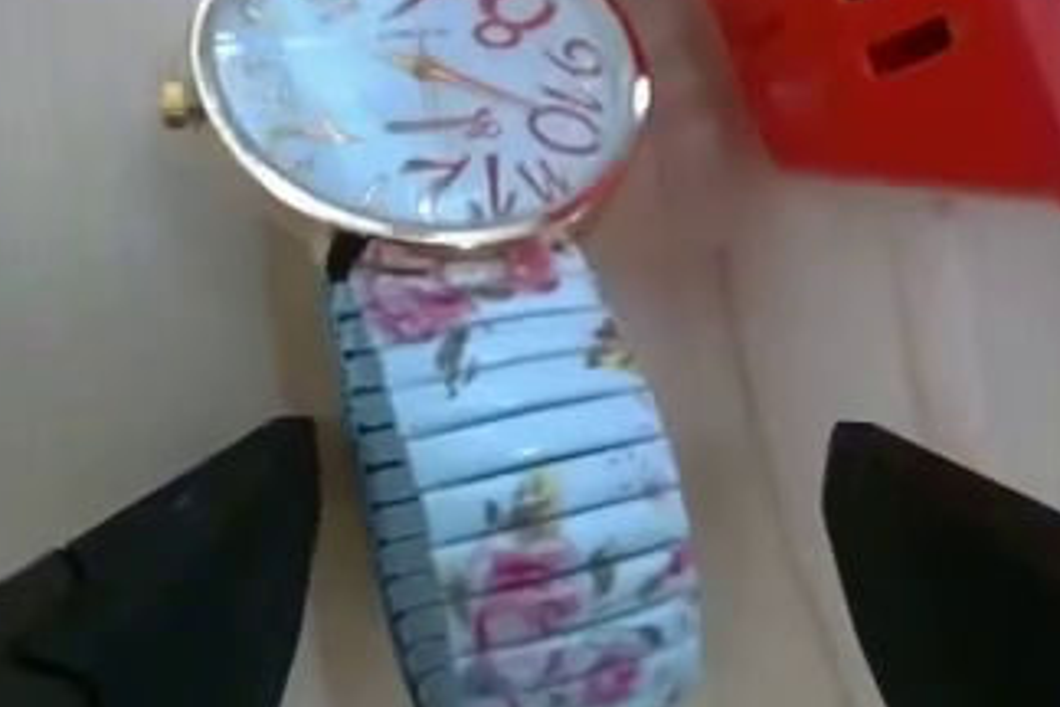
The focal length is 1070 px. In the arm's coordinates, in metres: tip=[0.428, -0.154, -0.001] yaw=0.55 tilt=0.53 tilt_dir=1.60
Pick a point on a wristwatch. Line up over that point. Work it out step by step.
Wristwatch: pixel (469, 312)
Going straight down, the gripper lands at: (574, 461)
Error right in the picture ≈ -0.017 m
Error up in the picture ≈ 0.014 m
Picture right, in the arm's axes = (cos(yaw), sin(yaw)) = (cos(0.55), sin(0.55)) = (0.853, 0.523)
Picture up, in the arm's axes = (-sin(yaw), cos(yaw)) = (-0.523, 0.853)
Move = error right × picture right + error up × picture up = -0.017 × (0.853, 0.523) + 0.014 × (-0.523, 0.853) = (-0.022, 0.003) m
Goal = tip + move = (0.428, -0.154) + (-0.022, 0.003) = (0.406, -0.151) m
Length of the move = √((-0.022)² + 0.003²) = 0.022 m
Lined up before the move (within 0.02 m)? 0.022 ≥ 0.02, so no
